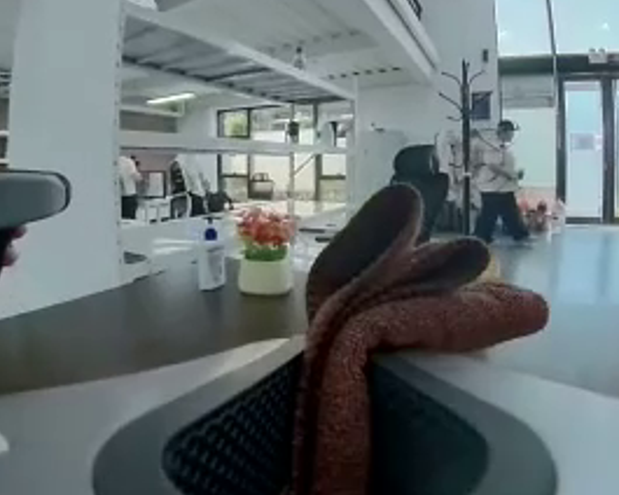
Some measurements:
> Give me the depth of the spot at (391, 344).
97 millimeters
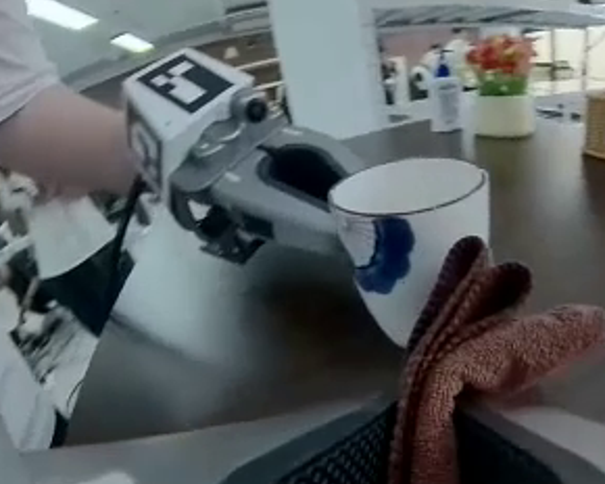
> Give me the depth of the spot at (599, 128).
280 millimeters
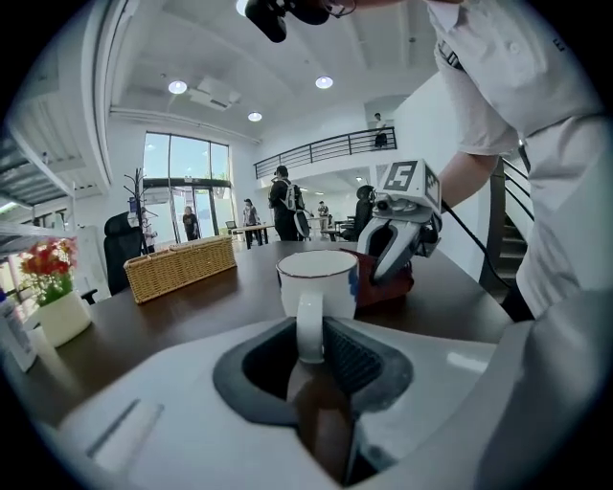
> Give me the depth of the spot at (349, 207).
5202 millimeters
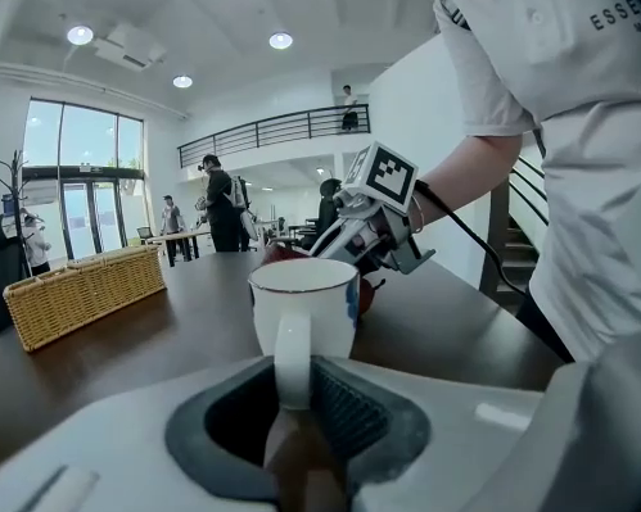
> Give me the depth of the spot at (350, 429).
72 millimeters
